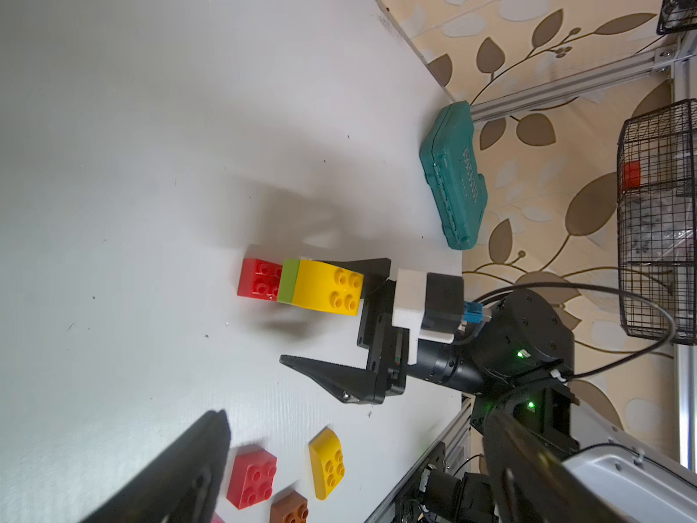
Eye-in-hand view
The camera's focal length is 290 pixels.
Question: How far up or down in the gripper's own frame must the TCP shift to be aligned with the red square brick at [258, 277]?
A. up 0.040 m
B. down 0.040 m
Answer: B.

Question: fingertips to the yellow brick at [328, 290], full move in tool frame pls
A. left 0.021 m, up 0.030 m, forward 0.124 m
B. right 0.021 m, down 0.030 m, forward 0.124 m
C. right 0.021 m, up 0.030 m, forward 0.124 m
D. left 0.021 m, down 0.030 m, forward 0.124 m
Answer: D.

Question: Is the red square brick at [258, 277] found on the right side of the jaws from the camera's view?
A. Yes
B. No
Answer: B.

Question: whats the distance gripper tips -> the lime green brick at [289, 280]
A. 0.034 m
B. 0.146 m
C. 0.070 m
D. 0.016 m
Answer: B.

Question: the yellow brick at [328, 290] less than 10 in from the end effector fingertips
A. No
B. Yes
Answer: B.

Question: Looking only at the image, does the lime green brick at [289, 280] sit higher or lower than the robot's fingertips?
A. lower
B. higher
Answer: B.

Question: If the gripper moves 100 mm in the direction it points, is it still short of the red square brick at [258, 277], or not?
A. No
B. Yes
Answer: B.

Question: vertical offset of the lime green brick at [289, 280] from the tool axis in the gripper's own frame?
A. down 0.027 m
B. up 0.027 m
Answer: A.

